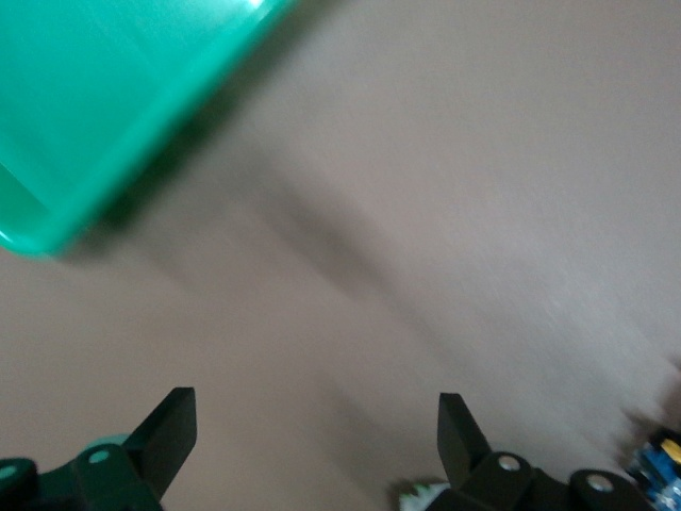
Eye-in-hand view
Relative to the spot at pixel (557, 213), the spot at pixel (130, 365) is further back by 0.040 m.
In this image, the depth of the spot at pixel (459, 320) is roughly 0.234 m.
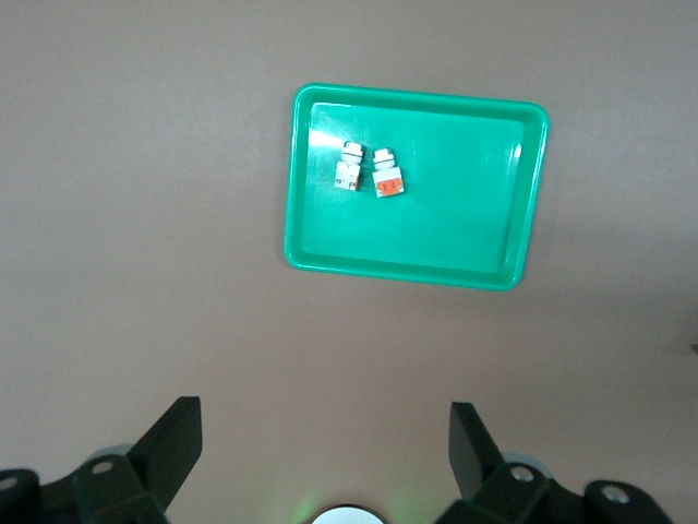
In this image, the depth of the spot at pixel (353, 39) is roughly 0.556 m.
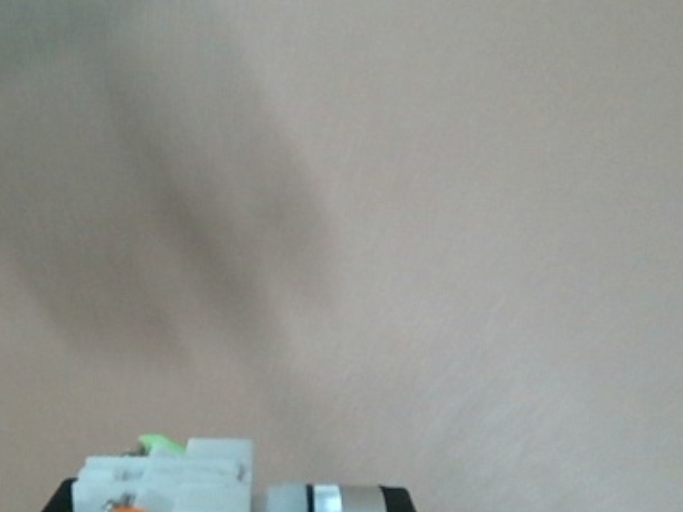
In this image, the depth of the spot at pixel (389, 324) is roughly 0.237 m.
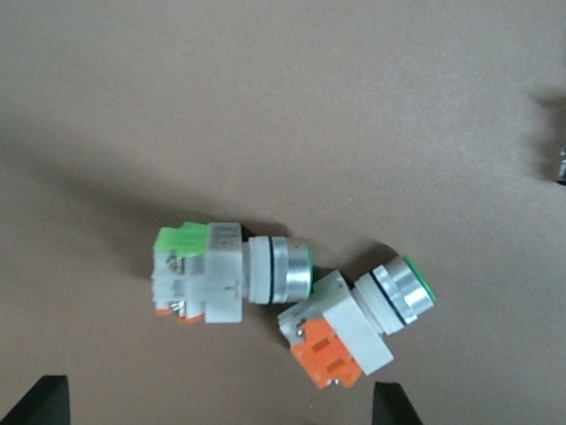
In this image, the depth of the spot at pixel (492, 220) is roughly 0.237 m.
